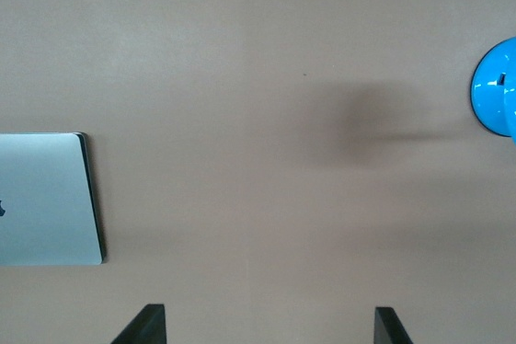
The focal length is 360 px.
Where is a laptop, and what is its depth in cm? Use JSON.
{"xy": [48, 212], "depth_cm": 54.8}
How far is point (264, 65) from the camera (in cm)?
50.6
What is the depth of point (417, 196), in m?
0.550
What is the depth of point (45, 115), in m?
0.522
